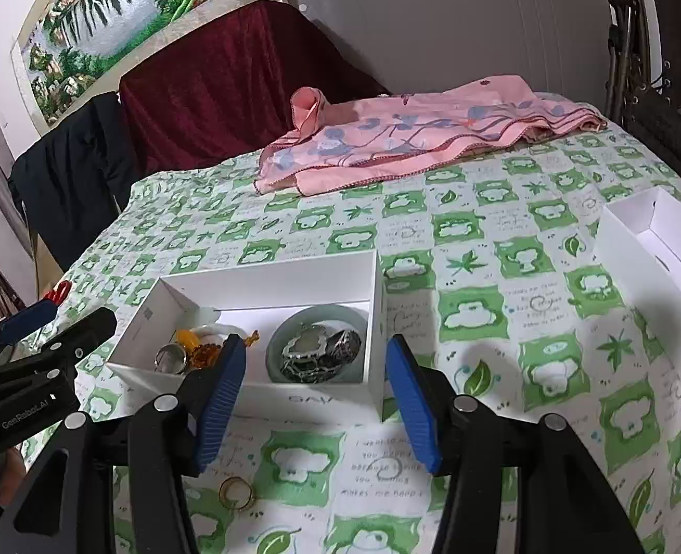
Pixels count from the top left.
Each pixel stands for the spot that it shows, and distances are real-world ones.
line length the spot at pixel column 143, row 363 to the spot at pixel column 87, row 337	3.5 in
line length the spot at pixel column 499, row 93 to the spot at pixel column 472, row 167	12.7 in
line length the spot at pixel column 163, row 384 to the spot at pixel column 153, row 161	25.8 in
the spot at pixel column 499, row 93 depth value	19.3 in
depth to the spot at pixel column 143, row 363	8.2 in
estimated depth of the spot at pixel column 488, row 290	8.0 in
